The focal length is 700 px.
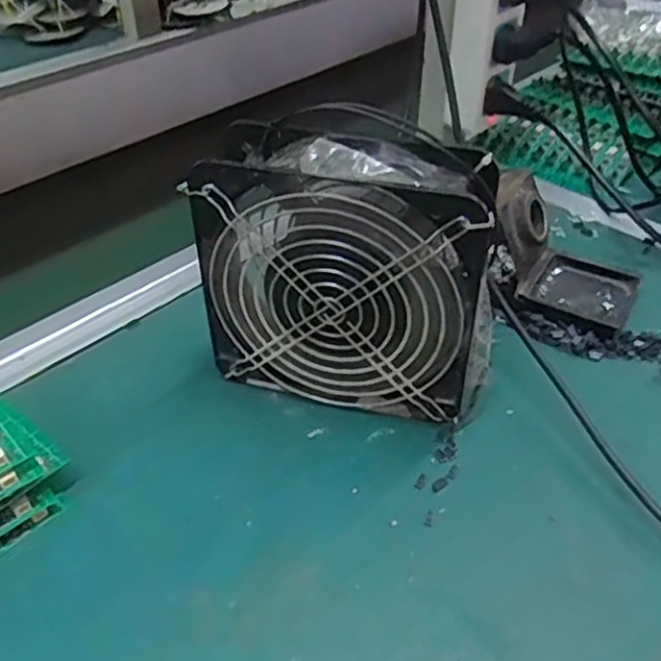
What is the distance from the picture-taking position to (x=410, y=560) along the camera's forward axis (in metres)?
0.344

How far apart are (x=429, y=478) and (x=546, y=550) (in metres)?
0.068

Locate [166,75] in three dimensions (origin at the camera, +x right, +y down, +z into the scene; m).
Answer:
(-0.156, -0.242, 0.667)

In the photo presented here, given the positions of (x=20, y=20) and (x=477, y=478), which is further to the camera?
(x=20, y=20)

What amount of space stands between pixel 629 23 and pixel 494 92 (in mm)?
386

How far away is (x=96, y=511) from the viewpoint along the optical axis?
365 millimetres

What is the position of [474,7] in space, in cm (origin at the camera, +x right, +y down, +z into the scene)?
(11.2, -25.3, 54.9)

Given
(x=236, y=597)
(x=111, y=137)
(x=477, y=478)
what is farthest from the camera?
(x=111, y=137)

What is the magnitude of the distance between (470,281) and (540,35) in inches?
13.04

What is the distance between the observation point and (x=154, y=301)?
19.58 inches

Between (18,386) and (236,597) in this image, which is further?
(18,386)

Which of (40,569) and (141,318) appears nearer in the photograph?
(40,569)

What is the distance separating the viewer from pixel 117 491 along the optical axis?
1.226ft

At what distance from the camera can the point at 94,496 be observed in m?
0.371

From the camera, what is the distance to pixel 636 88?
655mm

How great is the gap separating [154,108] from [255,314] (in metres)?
0.379

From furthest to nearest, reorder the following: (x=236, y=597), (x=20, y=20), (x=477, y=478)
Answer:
1. (x=20, y=20)
2. (x=477, y=478)
3. (x=236, y=597)

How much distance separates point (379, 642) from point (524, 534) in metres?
0.094

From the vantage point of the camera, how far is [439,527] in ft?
1.174

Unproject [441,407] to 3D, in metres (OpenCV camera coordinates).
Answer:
(0.063, 0.044, 0.398)

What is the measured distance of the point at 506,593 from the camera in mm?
331

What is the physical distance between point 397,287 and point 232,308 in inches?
3.84

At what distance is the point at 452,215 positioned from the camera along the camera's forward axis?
325 millimetres
